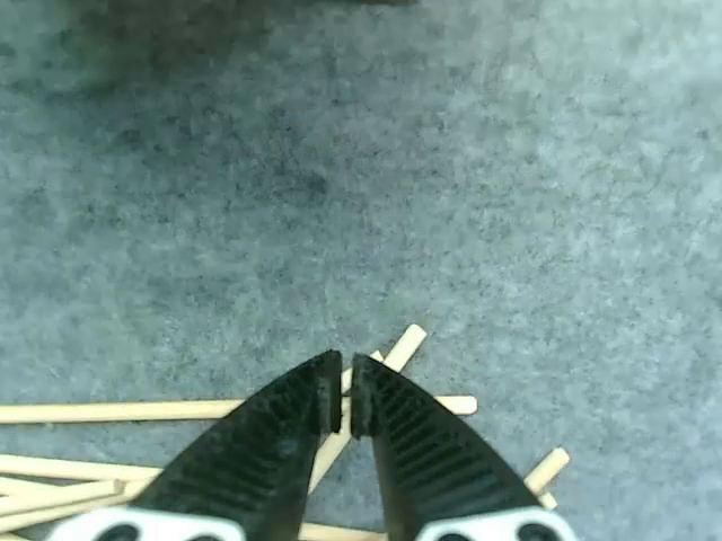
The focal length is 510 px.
What depth would a depth sensor at the camera report for point [679, 367]? I need it in centimeters. -> That's 15.5 centimeters.
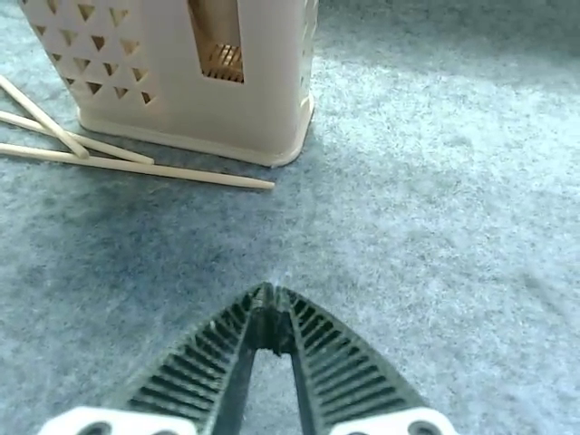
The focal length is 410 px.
What depth would a depth sensor at the camera report for point [490, 25]? I need it in centimeters. -> That's 34.5 centimeters.
